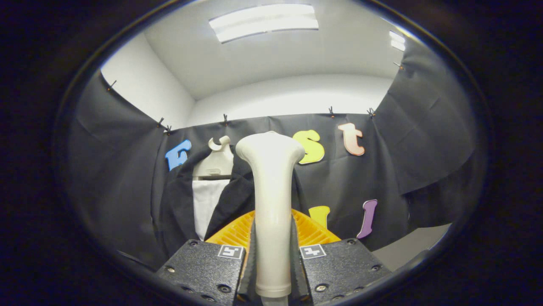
**Question:** Tell me: the black cloth wall seen at (382, 170) or the white shirt panel seen at (205, 208), which is nearer the camera?
**Answer:** white shirt panel

**Question:** Tell me which of pixel (192, 138) and pixel (189, 177) sits nearer to the lens.
**Answer:** pixel (189, 177)

**Question:** What is the depth value of pixel (240, 89), in meters? Digits only.
**Answer:** 1.624

**Question:** Given pixel (263, 67) and pixel (367, 137), return the one farther from the camera.
**Answer:** pixel (263, 67)

**Question:** what depth is pixel (202, 75) at
(Unit: meters) Digits only.
**Answer:** 1.295

**Question:** distance from camera to pixel (279, 104), in meters? Digits only.
**Answer:** 1.317

